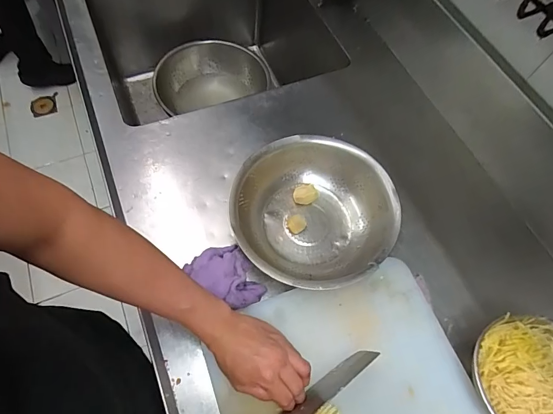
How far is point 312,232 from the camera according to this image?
0.639 meters

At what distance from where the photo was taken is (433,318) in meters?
0.572

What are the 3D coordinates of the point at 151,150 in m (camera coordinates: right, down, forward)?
(-0.241, -0.108, 0.690)

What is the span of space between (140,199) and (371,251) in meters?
0.400

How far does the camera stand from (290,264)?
0.607 m

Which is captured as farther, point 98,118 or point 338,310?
point 98,118

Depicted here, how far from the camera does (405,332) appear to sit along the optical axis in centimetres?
56.9

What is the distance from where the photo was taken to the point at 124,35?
1137mm

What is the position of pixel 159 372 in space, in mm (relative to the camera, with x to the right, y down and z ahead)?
(-166, 235, 510)

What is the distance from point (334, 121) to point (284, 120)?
0.115 m

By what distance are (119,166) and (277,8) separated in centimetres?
76.8

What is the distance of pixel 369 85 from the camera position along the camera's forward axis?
0.777 m

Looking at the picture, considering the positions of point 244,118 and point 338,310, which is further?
point 244,118

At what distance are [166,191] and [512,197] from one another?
0.666 m

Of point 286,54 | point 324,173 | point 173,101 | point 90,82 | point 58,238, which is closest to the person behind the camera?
point 58,238

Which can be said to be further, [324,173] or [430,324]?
[324,173]

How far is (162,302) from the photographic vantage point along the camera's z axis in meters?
0.420

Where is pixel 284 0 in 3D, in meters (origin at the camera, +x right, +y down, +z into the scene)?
(0.023, -0.621, 1.103)

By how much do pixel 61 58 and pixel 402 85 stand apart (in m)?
1.866

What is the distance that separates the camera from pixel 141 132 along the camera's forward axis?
0.700m

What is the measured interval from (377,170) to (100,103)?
1.837 ft

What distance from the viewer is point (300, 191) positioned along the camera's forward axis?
2.077 ft

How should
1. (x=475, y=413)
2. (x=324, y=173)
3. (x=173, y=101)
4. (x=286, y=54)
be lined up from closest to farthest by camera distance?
(x=475, y=413)
(x=324, y=173)
(x=173, y=101)
(x=286, y=54)
